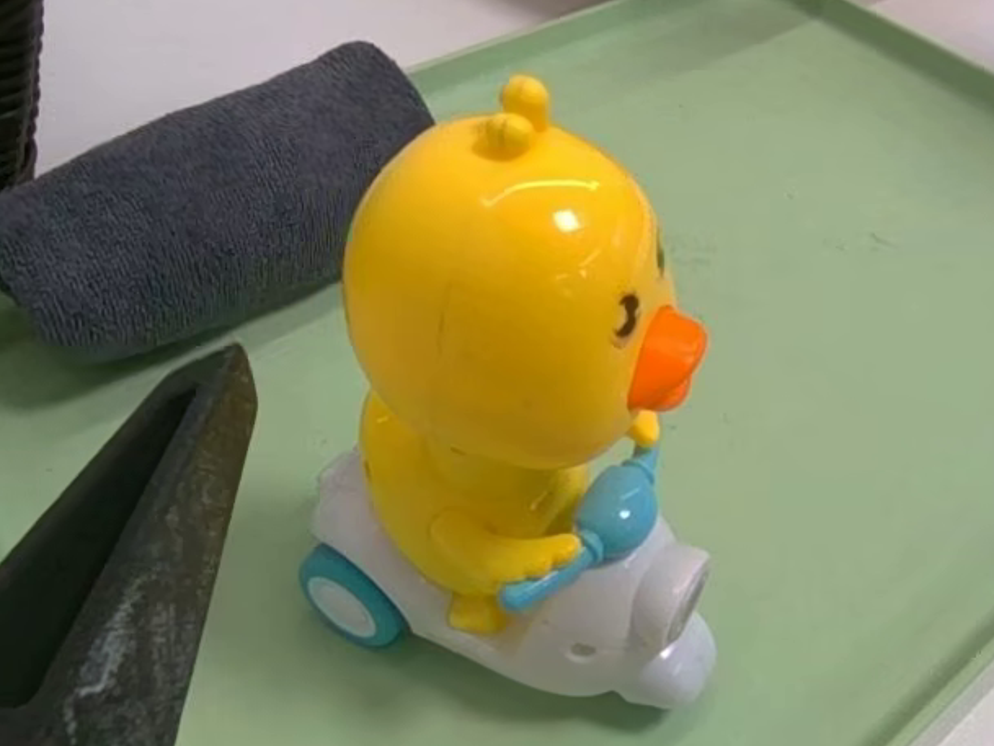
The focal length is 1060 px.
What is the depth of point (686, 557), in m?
0.20
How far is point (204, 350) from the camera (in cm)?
28.2
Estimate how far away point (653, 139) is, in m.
0.37
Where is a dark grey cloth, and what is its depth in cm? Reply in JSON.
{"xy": [173, 234], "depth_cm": 25.5}
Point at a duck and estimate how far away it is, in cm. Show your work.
Pixel: (529, 343)
Edges: (356, 210), (598, 457)
Apparent span = √((598 − 356)² + (457 − 210)²) = 346 px
True span ≈ 5.4 cm
Depth = focal length × true span ÷ apparent span = 1060 × 5.4 ÷ 346 = 16.5 cm
